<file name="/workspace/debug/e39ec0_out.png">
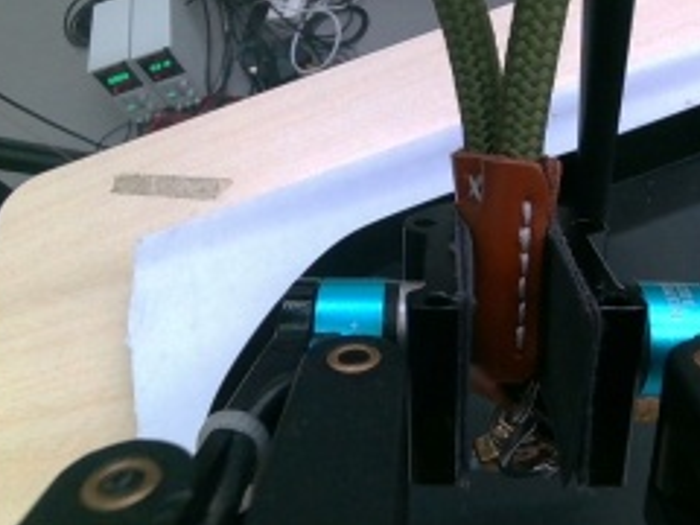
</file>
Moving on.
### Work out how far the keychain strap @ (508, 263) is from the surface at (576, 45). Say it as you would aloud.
Ten inches.

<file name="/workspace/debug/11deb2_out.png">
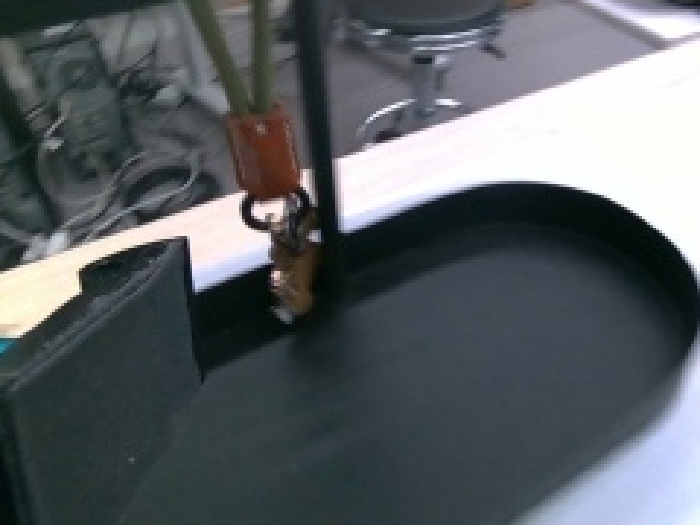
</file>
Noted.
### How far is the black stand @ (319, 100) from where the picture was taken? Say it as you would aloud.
Ten inches.

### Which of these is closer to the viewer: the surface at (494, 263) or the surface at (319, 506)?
The surface at (319, 506).

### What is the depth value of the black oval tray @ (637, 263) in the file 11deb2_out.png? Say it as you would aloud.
Thirteen inches.

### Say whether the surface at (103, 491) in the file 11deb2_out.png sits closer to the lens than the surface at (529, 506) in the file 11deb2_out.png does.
Yes.

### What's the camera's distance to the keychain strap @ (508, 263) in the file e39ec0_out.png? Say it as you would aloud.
Three inches.

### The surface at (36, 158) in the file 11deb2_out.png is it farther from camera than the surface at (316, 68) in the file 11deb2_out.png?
Yes.

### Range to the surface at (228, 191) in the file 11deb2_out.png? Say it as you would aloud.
Sixty-five inches.

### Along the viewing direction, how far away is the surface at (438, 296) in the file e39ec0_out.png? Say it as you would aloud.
Three inches.

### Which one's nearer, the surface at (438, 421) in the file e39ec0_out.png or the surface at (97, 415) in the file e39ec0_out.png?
The surface at (438, 421) in the file e39ec0_out.png.

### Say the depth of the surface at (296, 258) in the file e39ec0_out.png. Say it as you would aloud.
Eleven inches.

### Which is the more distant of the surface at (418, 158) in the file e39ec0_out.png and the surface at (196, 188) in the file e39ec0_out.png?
The surface at (196, 188) in the file e39ec0_out.png.

